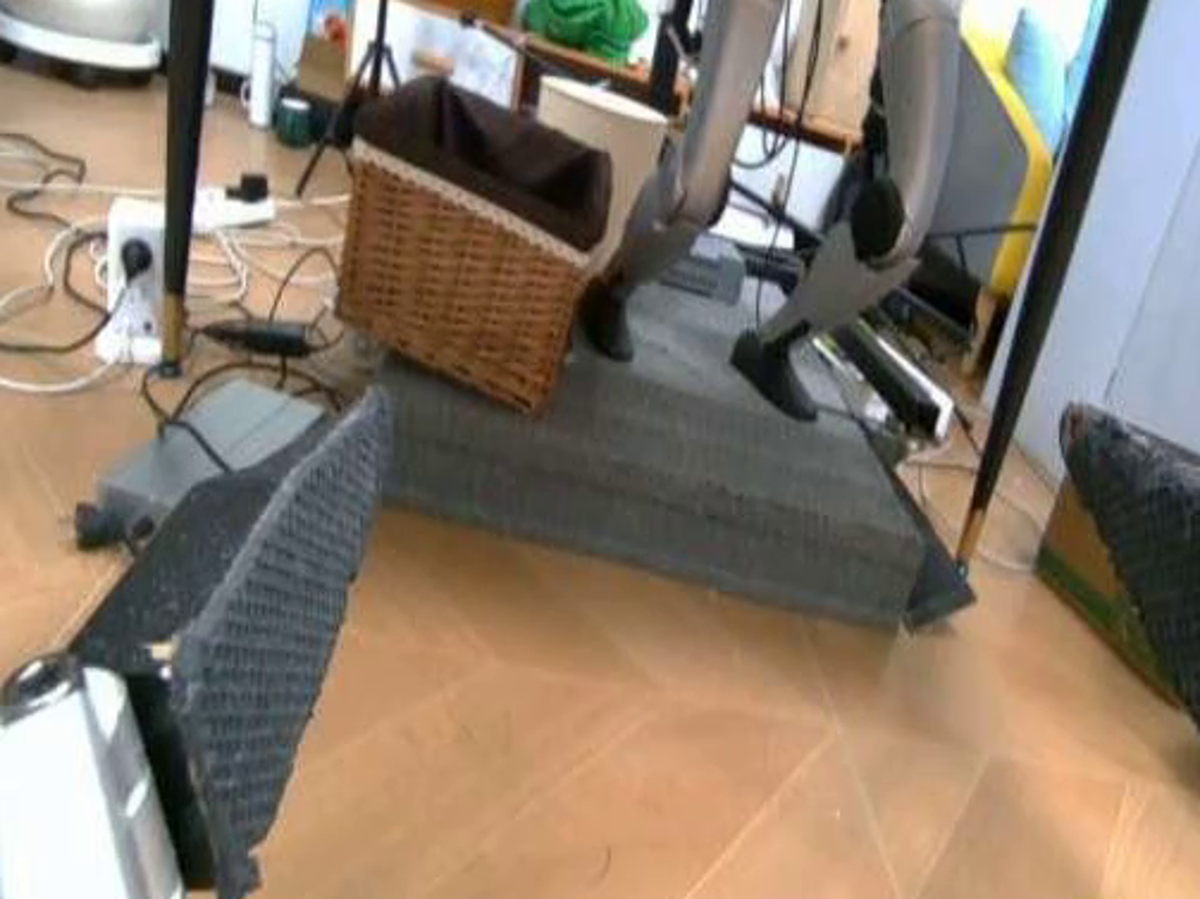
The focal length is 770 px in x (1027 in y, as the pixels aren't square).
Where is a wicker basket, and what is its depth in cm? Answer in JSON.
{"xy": [454, 282], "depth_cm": 98.0}
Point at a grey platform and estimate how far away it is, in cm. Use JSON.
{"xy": [657, 466], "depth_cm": 101.7}
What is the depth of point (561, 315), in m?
0.996
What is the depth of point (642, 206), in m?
1.149
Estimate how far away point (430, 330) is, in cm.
100.0
